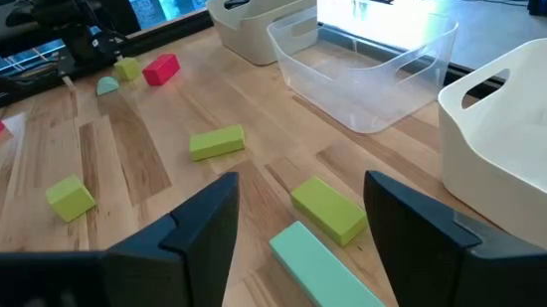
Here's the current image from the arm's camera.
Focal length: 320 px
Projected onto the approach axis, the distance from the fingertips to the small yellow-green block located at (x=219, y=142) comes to 23.3 cm.
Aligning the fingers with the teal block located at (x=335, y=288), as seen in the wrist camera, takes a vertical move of 11.3 cm down.
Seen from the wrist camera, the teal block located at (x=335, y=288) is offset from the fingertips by 2.8 cm right.
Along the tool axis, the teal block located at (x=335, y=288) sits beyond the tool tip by 6.1 cm.
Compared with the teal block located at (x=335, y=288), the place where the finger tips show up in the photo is higher.
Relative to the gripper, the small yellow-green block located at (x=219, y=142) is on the left.
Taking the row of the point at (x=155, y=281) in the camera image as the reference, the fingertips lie above it.
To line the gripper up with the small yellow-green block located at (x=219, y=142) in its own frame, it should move 7.2 cm left and 8.4 cm down.
